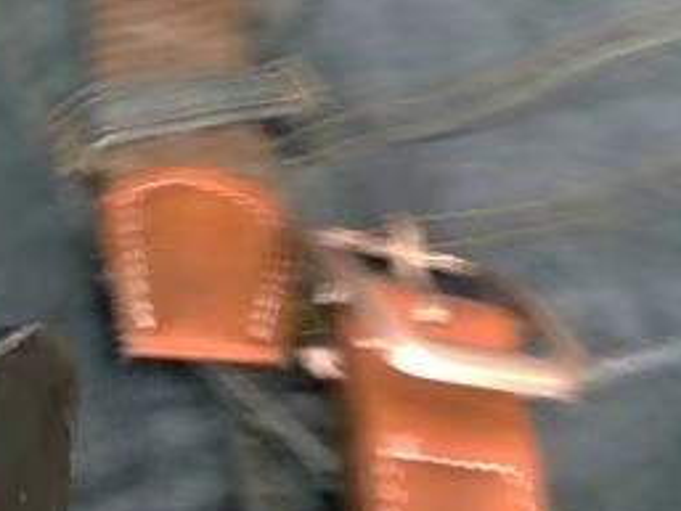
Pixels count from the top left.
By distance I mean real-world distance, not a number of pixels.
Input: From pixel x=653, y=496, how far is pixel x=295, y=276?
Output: 7.2 centimetres
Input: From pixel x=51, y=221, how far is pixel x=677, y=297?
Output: 11.9 centimetres
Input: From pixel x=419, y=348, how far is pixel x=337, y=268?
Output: 2.0 centimetres
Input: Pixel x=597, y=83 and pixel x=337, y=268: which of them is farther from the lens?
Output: pixel x=597, y=83
